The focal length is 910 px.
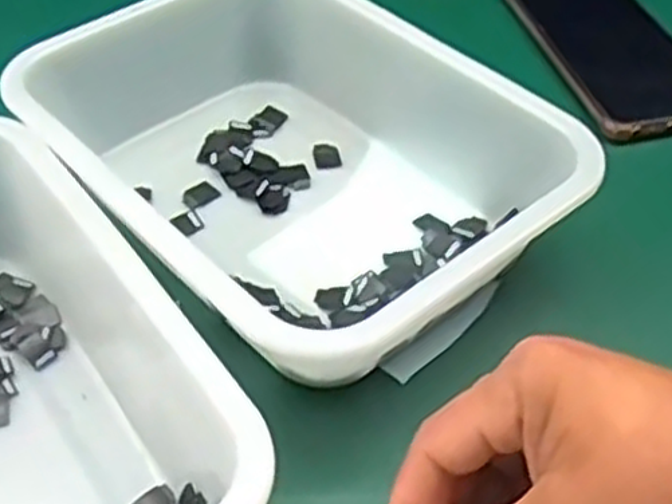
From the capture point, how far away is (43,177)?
0.383m

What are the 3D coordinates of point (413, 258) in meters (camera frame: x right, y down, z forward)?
(0.037, 0.003, 0.428)

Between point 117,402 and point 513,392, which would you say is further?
point 117,402

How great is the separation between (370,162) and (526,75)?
5.08 inches

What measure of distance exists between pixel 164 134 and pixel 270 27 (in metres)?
0.085

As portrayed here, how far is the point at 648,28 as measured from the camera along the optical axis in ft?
1.834

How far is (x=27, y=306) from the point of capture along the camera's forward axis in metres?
0.407

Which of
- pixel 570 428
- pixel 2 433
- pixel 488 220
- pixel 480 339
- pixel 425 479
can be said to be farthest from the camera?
pixel 488 220

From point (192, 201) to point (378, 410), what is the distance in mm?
150

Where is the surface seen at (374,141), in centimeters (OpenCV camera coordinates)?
(2.1, -6.0, 49.1)

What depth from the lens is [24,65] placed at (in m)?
0.435

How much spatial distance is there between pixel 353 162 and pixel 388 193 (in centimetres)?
2.7

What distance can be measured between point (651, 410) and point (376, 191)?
246mm

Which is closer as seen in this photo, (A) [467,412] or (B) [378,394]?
(A) [467,412]

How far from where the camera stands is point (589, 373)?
25.3cm

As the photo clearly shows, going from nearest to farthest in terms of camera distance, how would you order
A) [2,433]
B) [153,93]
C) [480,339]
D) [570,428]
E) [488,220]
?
1. [570,428]
2. [2,433]
3. [480,339]
4. [488,220]
5. [153,93]

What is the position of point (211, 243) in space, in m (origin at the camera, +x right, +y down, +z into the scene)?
(-0.060, -0.004, 0.435)

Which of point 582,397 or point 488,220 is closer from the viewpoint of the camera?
point 582,397

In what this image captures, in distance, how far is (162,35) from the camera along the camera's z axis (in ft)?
1.662

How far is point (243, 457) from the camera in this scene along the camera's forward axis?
0.285 meters

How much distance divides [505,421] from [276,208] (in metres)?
0.220

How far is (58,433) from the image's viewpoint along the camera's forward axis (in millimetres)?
362

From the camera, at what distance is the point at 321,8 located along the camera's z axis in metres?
0.485
